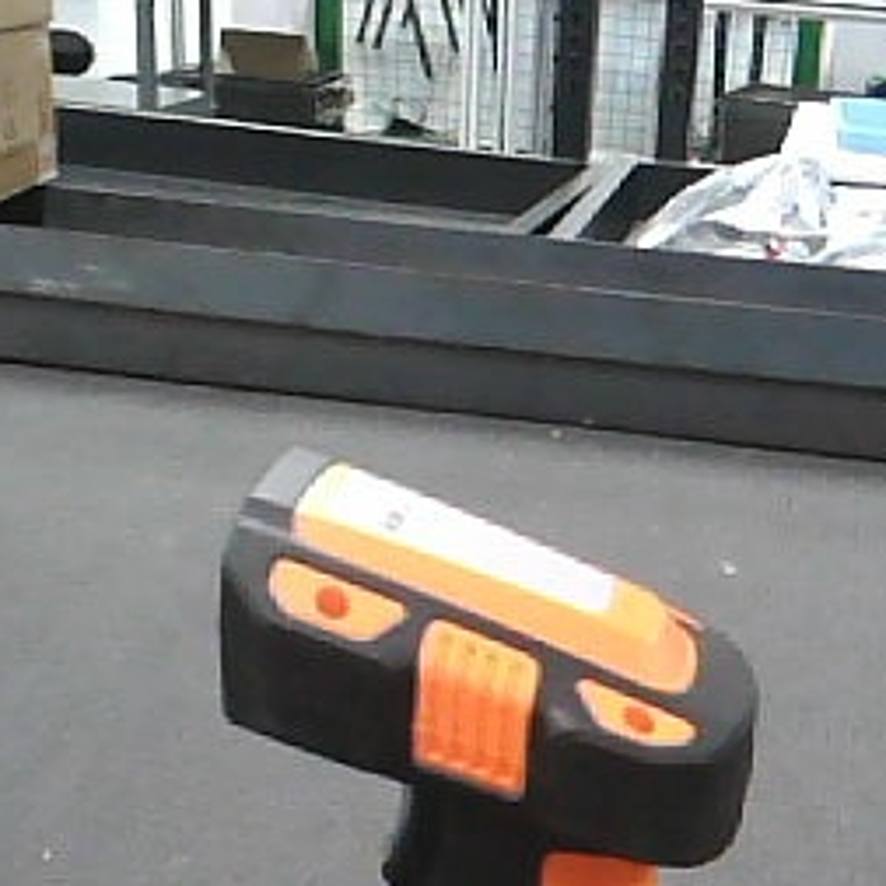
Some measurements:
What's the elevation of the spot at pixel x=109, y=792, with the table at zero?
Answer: Approximately 0 centimetres
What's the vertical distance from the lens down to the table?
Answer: Approximately 31 centimetres
